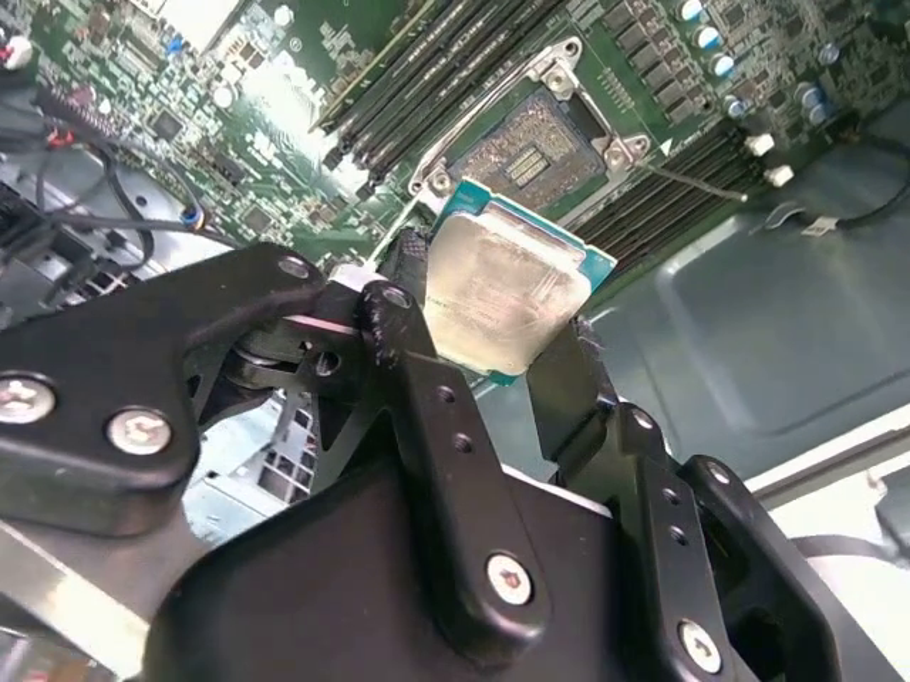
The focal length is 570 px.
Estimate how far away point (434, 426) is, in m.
0.079
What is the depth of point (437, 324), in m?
0.152
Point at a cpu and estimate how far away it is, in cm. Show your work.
Location: (502, 291)
Edge pixels: (428, 250), (561, 326)
Size in the image = √((561 − 428)² + (326 − 250)²) = 153 px
Physical size ≈ 4.1 cm
Distance = focal length × physical size ÷ size in the image = 570 × 4.1 ÷ 153 = 15.3 cm
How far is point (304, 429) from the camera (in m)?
0.357
